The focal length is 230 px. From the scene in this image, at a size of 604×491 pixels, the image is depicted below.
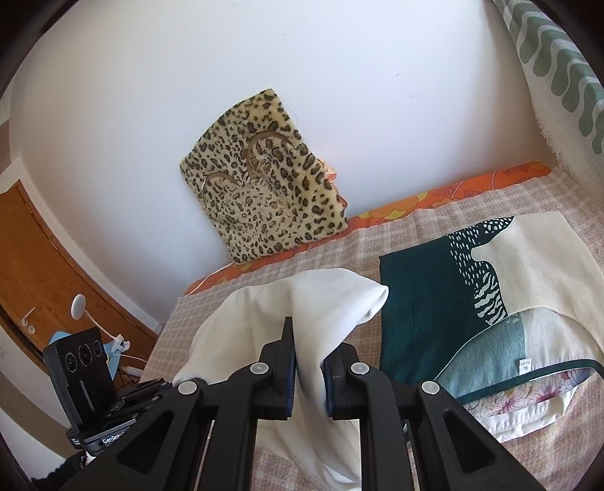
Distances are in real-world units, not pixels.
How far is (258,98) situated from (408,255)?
0.417 meters

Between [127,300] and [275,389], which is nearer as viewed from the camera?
[275,389]

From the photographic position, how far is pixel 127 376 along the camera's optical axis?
845 millimetres

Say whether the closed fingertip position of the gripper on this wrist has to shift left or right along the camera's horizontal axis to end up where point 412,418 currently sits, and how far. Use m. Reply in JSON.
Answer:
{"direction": "right", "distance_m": 0.035}

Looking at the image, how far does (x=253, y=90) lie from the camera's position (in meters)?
0.402

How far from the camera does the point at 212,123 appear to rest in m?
0.470

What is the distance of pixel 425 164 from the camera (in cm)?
43.4

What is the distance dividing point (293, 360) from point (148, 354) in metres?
2.003

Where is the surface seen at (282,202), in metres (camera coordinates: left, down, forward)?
(0.048, -0.135, 0.510)

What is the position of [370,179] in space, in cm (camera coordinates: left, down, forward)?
(-15.3, -19.1, 49.8)

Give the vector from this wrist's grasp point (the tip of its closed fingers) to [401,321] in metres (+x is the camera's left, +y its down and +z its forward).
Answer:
(-0.096, 0.022, 0.085)

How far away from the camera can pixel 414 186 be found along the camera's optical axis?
1.566 feet

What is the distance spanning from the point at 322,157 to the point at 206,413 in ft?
1.708

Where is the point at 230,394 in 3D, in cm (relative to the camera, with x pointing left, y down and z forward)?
(2.3, 4.1, 6.2)

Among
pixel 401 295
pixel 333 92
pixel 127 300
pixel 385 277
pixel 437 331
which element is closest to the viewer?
pixel 437 331

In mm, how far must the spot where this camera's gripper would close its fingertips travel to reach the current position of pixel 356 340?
175

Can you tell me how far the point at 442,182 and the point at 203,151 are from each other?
1.892ft

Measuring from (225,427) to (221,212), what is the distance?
0.606m

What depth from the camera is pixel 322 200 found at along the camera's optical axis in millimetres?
459

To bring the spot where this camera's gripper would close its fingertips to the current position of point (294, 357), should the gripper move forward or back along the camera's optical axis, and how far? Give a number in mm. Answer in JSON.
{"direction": "back", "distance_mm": 40}

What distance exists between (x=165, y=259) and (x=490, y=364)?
1.134 metres

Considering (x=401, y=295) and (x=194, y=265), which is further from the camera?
(x=194, y=265)

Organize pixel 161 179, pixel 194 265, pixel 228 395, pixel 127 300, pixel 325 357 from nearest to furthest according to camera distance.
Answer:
1. pixel 228 395
2. pixel 325 357
3. pixel 161 179
4. pixel 194 265
5. pixel 127 300

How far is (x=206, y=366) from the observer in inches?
6.29

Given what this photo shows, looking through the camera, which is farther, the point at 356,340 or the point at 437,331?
the point at 356,340

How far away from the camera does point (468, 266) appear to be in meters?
0.198

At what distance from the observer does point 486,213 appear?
27.9 cm
